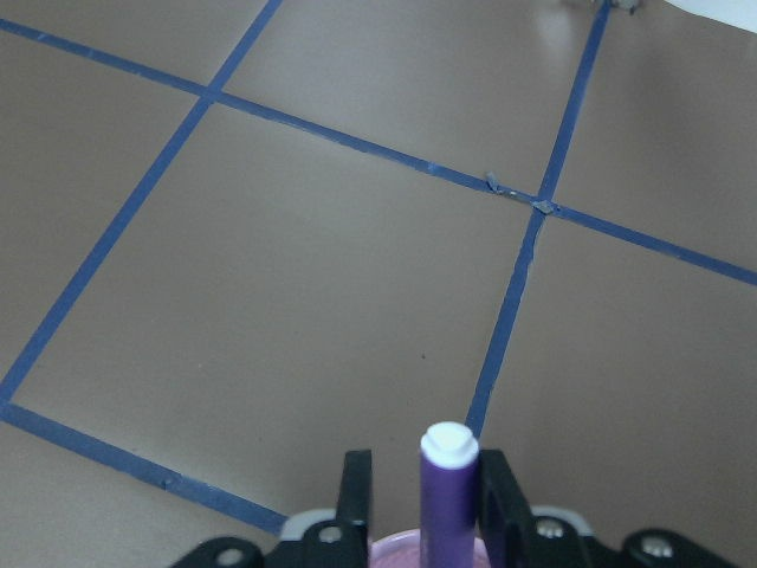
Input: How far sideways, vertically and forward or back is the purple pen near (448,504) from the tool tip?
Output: right: 0.6 centimeters, then down: 0.0 centimeters, then back: 1.2 centimeters
